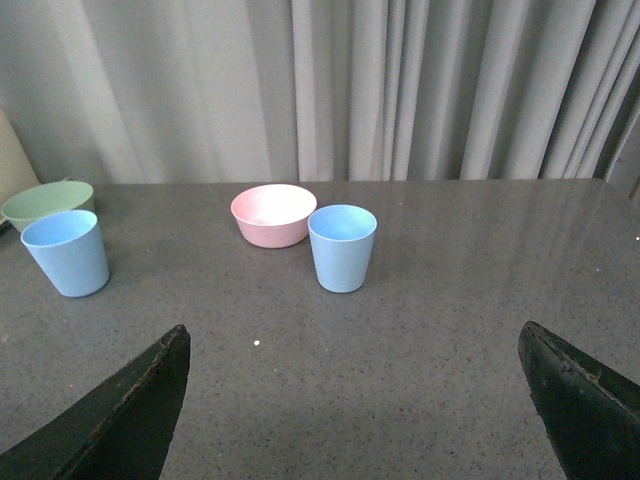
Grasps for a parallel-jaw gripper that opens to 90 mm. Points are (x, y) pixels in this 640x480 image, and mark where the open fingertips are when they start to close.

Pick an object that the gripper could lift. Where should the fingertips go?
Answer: [[24, 263], [109, 235]]

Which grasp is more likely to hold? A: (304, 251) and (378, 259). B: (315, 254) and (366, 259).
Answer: A

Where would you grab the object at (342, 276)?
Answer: [[303, 257], [380, 259]]

